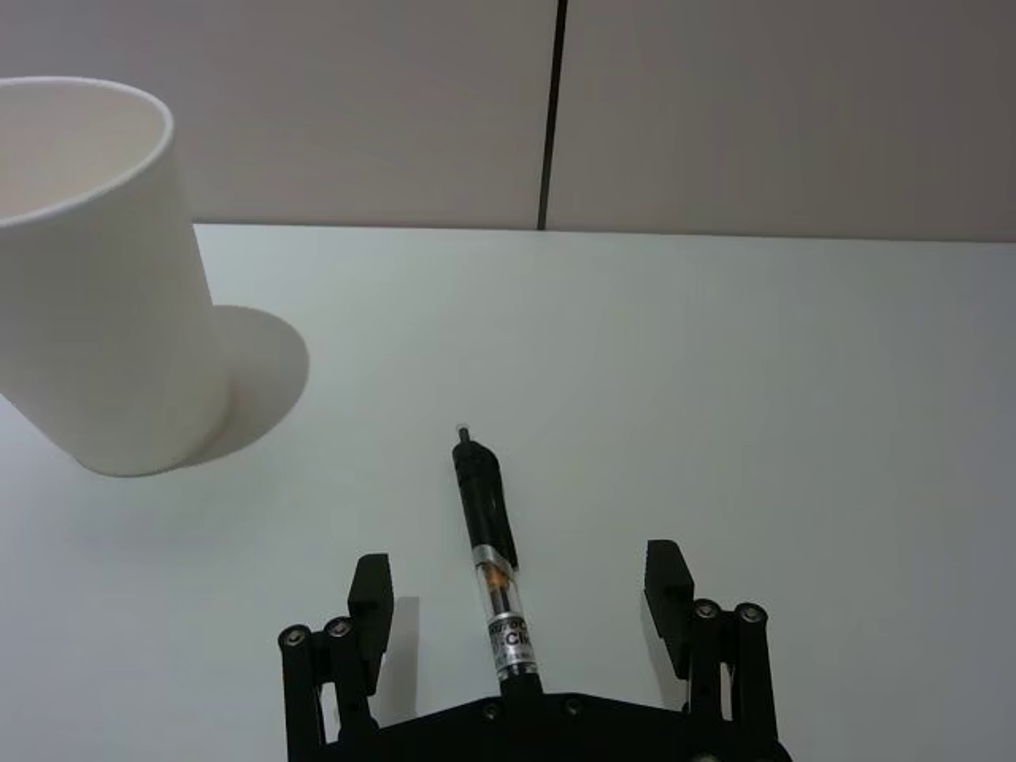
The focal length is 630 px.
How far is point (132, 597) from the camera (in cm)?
20.6
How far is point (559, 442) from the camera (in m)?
0.25
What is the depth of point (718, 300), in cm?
30.3
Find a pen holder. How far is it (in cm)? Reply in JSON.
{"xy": [105, 286], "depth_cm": 16.9}
